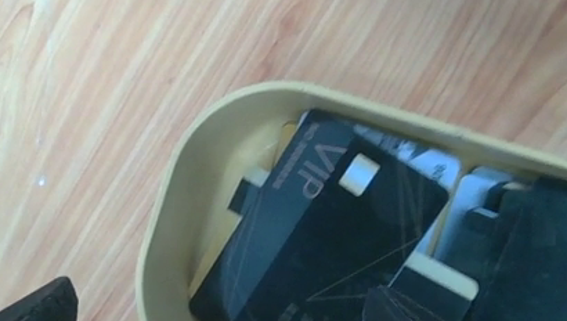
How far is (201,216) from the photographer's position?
21.1cm

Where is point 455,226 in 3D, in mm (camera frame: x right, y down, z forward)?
(51, 20, 184)

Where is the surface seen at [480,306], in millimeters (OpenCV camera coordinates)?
(58, 43, 178)

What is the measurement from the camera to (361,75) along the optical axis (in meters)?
0.218

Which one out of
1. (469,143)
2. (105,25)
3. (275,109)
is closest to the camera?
(469,143)

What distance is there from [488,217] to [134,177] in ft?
0.447

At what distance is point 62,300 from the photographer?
0.131 m

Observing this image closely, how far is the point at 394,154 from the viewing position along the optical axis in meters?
0.192

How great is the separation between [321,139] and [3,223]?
15.7 centimetres

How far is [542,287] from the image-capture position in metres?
0.174

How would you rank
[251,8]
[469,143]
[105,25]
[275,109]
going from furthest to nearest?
[105,25] > [251,8] > [275,109] > [469,143]

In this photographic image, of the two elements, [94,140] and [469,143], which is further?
[94,140]

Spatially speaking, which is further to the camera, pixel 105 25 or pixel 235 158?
pixel 105 25

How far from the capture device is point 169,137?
9.42 inches

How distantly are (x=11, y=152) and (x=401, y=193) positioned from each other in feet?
0.582

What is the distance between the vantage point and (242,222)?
0.680 feet

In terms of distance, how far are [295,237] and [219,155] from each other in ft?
0.125

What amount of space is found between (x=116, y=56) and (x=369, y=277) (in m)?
0.141

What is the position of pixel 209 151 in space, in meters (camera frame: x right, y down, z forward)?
(-0.025, -0.003, 0.201)

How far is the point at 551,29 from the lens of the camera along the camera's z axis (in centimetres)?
20.1

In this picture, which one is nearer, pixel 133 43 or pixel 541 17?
pixel 541 17

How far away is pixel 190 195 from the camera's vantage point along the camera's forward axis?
0.201 m
